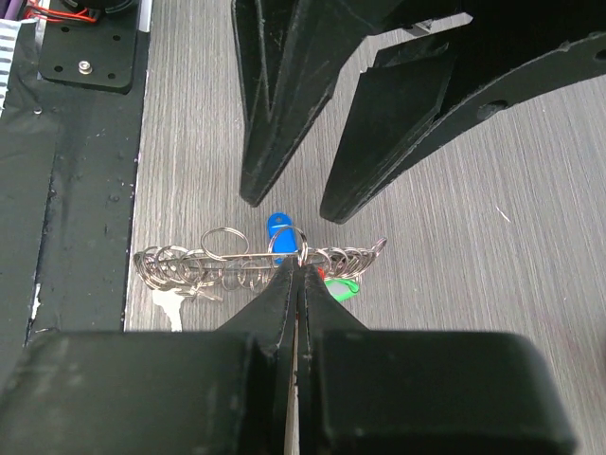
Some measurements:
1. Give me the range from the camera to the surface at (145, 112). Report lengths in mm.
Its depth is about 322 millimeters.
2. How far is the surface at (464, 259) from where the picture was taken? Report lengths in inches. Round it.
15 inches, roughly.
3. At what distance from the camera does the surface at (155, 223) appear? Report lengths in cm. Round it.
About 30 centimeters.
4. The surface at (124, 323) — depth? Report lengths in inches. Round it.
Around 11 inches.
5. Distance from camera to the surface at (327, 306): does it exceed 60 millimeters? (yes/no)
Yes
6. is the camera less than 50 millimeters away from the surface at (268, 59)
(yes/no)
No
